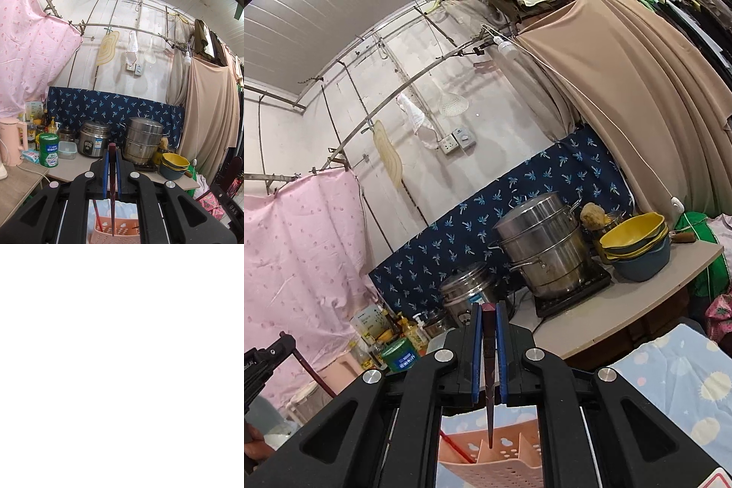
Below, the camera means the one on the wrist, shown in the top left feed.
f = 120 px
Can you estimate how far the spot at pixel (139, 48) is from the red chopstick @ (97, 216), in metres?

1.426 m

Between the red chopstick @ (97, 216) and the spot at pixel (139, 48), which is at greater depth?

the spot at pixel (139, 48)

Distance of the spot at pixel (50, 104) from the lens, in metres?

1.006 m

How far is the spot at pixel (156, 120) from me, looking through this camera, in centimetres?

114.0 cm

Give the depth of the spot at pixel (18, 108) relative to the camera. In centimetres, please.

60.1 cm

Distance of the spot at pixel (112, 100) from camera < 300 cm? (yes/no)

yes

